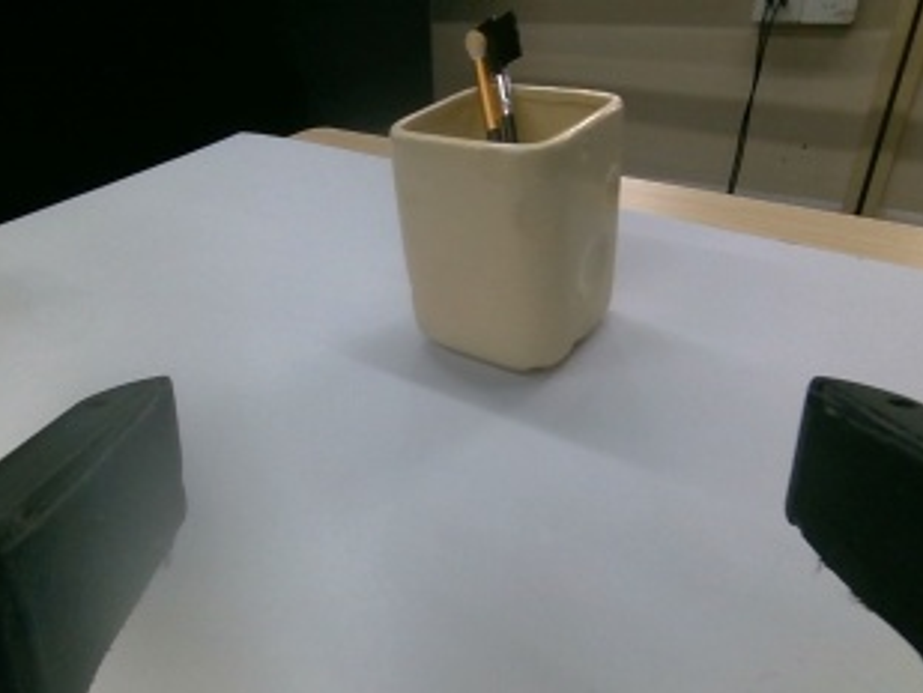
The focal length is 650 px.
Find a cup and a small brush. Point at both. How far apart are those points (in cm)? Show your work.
Cup: at (512, 225), depth ≈ 25.6 cm
Small brush: at (485, 88), depth ≈ 30.9 cm
Offset in the image plane ≈ 7.7 cm
Depth offset = 30.9 - 25.6 = 5.3 cm
Straight-line distance = sqrt(offset in the image plane^2 + depth offset^2) = sqrt(7.7^2 + 5.3^2) = 9.3 cm
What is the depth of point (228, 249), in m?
0.458
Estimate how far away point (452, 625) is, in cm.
20.7
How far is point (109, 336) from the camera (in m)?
0.379
